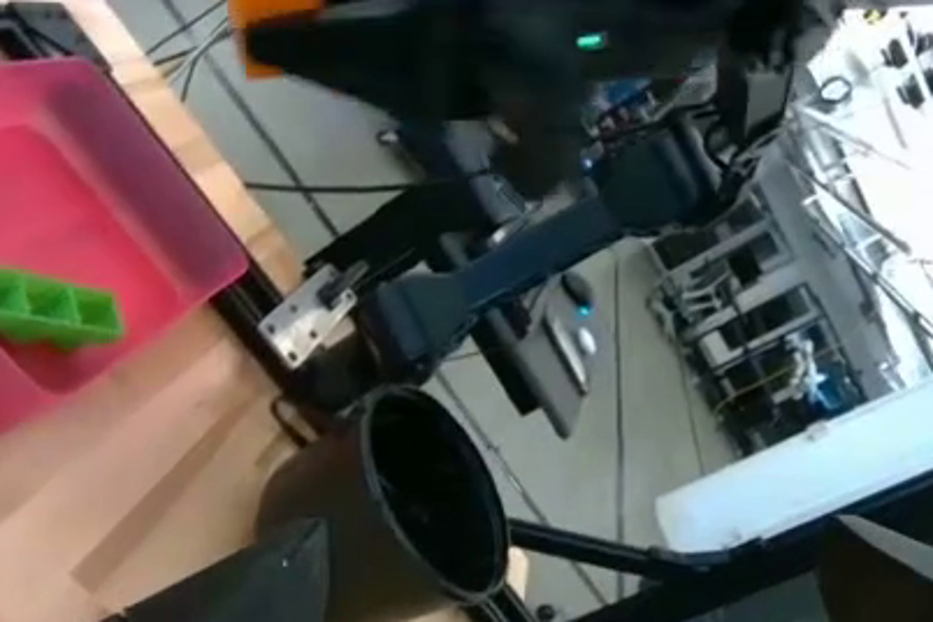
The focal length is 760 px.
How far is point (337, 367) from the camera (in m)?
0.671
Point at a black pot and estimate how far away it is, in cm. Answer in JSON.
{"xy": [404, 558], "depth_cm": 48.8}
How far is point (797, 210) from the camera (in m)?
5.110
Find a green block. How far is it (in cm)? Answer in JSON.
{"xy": [33, 307], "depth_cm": 45.3}
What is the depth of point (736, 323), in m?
5.317
